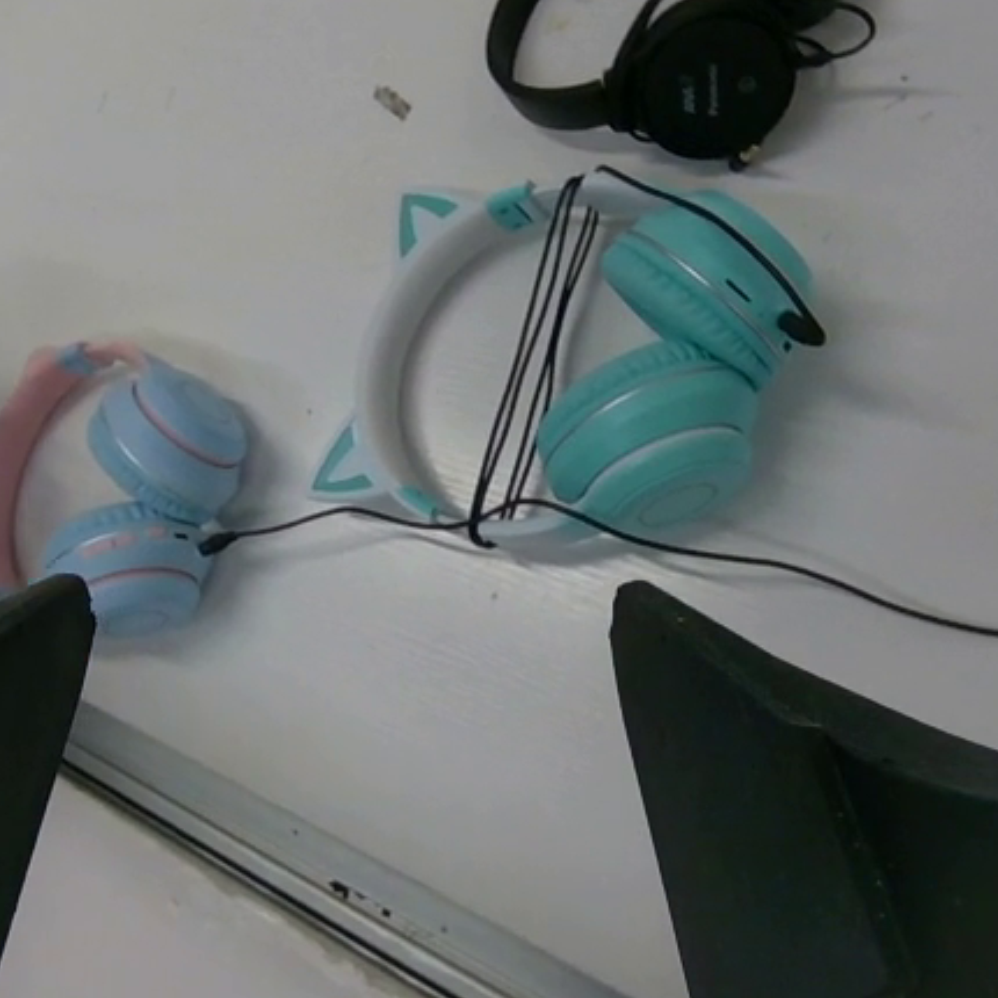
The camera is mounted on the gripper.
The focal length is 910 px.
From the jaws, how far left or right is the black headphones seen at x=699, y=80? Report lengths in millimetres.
right 141
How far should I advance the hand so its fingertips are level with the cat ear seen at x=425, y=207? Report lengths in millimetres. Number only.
326
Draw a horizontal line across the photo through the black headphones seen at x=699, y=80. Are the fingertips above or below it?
below
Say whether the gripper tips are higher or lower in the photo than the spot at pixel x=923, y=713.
higher
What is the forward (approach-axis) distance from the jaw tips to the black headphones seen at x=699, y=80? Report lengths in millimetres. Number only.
303
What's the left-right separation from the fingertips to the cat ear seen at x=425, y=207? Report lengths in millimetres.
right 26
